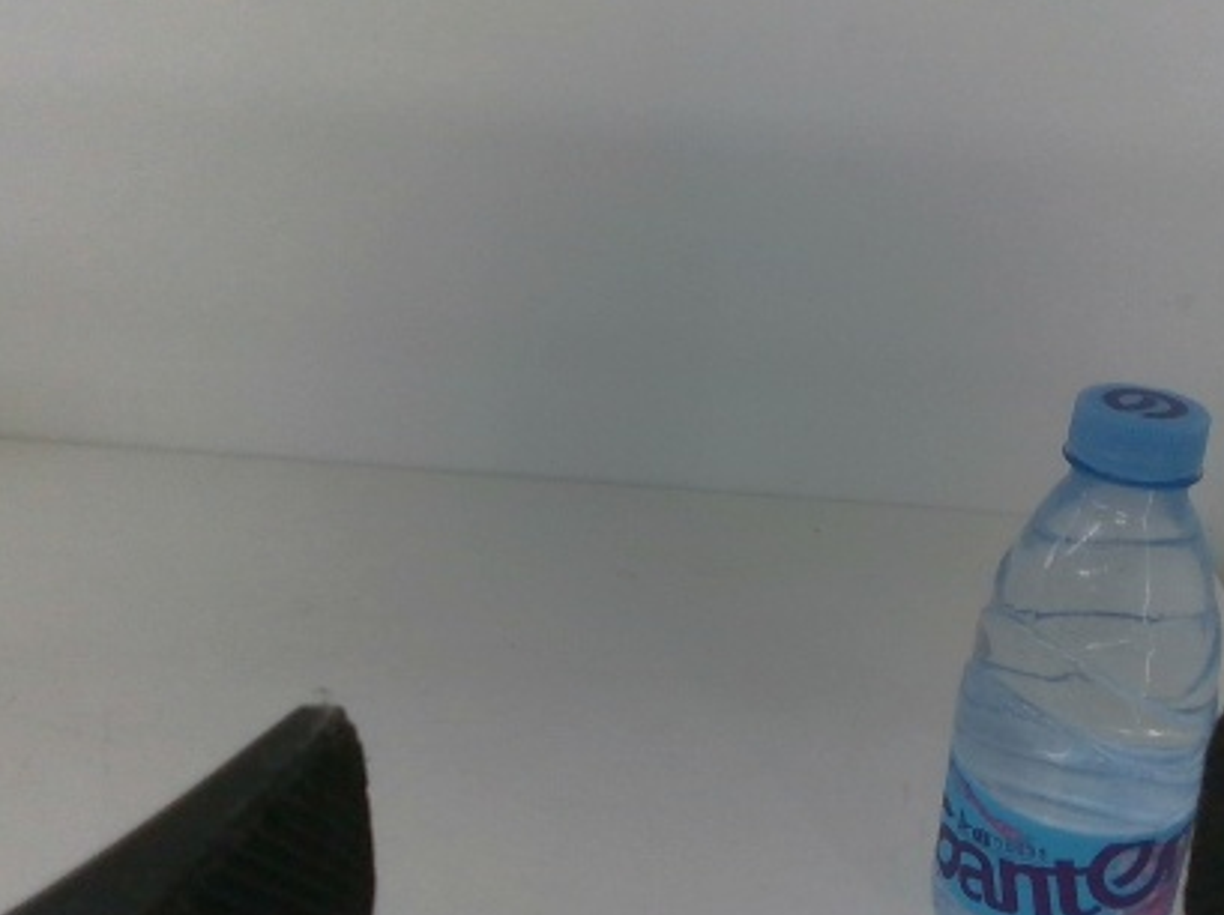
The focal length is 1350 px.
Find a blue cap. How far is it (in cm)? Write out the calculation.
Pixel: (1141, 429)
Endpoints: (1073, 424), (1205, 447)
Apparent size = sqrt((1205 - 1073)^2 + (447 - 424)^2) = 134 px
True size: about 3.0 cm
Depth = focal length * true size / apparent size = 1350 * 3.0 / 134 = 30.2 cm
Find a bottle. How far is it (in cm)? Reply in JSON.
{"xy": [1087, 689], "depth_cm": 32.9}
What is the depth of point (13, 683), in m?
0.47
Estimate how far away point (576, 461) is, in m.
0.66
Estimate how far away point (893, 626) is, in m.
0.55
